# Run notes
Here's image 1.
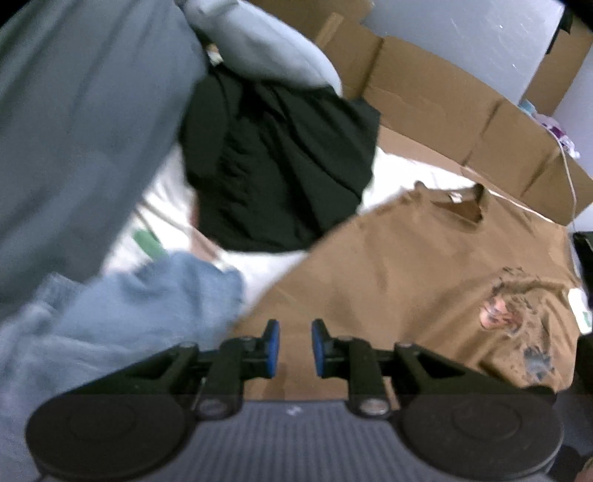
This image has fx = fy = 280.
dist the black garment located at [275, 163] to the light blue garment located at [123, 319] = 9.0 inches.
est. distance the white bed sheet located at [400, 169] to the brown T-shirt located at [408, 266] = 8.0 inches.
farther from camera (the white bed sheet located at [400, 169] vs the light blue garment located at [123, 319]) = The white bed sheet.
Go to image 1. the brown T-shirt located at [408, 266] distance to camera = 12.3 inches.
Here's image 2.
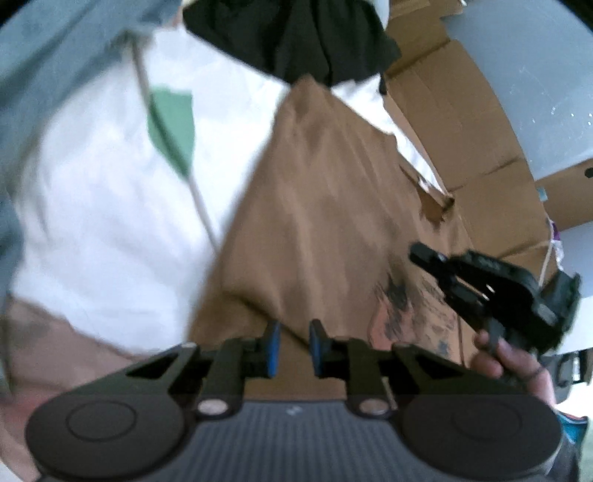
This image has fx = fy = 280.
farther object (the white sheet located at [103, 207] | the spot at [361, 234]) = The spot at [361, 234].
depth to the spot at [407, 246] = 12.9 inches.
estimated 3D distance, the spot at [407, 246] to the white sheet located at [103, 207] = 12.9 inches.
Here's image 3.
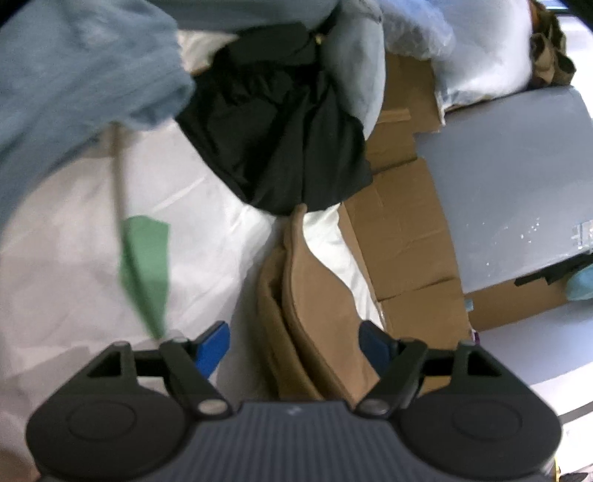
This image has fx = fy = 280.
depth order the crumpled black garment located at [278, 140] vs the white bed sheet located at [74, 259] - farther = The crumpled black garment.
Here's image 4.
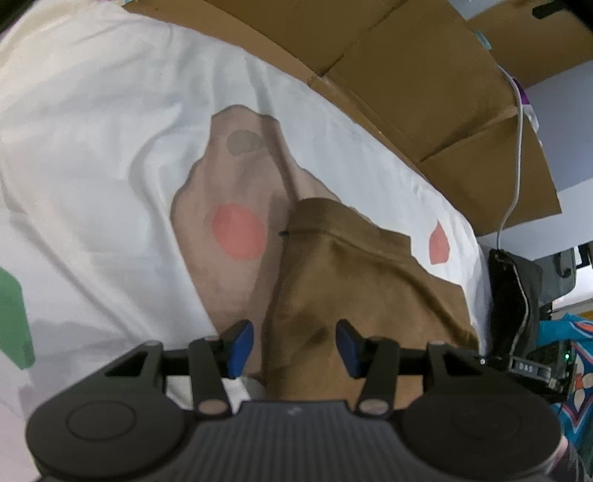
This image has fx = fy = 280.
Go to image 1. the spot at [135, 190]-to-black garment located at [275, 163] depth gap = 1.8 inches.
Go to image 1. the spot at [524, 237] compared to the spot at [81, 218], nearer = The spot at [81, 218].
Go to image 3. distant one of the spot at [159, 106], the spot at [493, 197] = The spot at [493, 197].
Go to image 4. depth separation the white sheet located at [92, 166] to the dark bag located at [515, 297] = 9.5 inches.
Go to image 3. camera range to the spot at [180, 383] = 2.5 inches.
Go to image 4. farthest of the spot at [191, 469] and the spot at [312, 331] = The spot at [312, 331].
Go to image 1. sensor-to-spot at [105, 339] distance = 5.1 inches.
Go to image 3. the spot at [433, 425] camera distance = 1.9 inches.
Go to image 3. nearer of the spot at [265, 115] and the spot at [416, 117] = The spot at [265, 115].
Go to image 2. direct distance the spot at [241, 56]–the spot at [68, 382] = 12.4 inches.
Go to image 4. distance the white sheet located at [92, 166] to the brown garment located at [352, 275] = 7.3 inches.
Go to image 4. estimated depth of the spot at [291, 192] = 8.2 inches.
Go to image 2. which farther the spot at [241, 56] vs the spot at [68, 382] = The spot at [241, 56].
